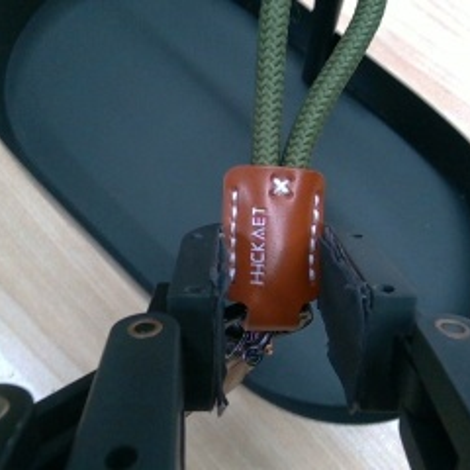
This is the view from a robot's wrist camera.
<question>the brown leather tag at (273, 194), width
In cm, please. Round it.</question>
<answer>2 centimeters.</answer>
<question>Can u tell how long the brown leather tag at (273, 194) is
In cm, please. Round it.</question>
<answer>3 centimeters.</answer>
